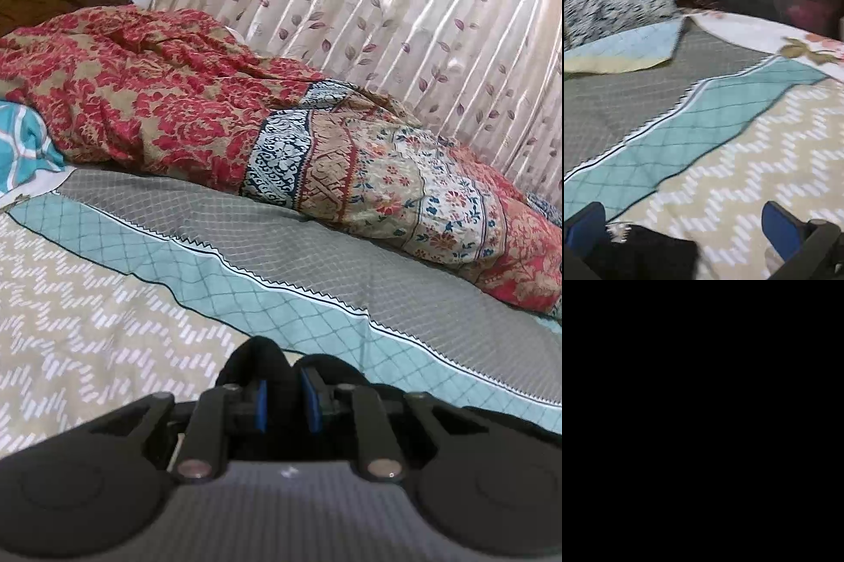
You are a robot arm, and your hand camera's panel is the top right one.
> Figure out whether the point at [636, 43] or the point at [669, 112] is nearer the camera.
The point at [669, 112] is in front.
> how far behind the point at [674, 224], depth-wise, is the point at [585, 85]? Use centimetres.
22.0 centimetres.
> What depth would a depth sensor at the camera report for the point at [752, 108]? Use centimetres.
Approximately 30.3 centimetres.
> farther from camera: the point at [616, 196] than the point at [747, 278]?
yes
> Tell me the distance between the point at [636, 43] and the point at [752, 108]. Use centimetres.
I'd say 26.6 centimetres.
